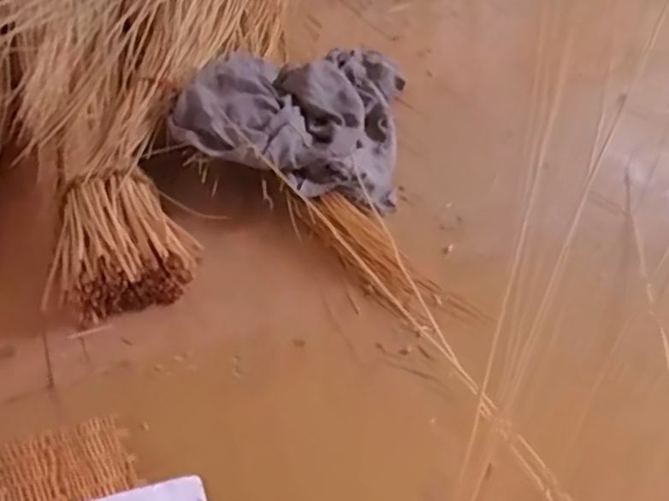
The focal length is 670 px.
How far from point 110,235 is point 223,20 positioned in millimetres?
1119

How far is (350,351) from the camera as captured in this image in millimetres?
1247

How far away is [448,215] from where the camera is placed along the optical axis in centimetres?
156.9

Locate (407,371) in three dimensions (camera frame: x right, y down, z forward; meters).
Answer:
(0.133, 0.220, 1.215)

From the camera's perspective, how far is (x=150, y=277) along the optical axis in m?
1.23

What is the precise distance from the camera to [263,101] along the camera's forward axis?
5.292ft

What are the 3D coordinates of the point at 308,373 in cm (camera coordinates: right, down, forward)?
(-4.8, 22.6, 123.1)

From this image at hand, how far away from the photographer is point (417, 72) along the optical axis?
2.14m

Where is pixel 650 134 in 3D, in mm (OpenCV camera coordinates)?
(887, -325, 1874)

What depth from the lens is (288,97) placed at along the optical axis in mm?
1650

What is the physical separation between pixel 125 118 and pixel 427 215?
723 millimetres

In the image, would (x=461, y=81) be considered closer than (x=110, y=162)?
No

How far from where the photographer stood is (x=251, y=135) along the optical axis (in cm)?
147.3

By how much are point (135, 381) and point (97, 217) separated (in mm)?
351

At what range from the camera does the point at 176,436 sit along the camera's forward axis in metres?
1.14

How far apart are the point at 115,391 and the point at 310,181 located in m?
0.60

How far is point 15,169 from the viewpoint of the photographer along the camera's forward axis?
144.5 cm

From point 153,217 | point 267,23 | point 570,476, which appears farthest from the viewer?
point 267,23

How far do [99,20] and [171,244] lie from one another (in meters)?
1.12

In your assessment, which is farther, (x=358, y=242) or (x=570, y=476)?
(x=358, y=242)

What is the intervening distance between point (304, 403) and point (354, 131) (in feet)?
2.42

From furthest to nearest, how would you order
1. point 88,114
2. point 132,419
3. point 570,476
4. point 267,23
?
point 267,23
point 88,114
point 132,419
point 570,476

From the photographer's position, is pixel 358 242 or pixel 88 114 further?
pixel 88 114
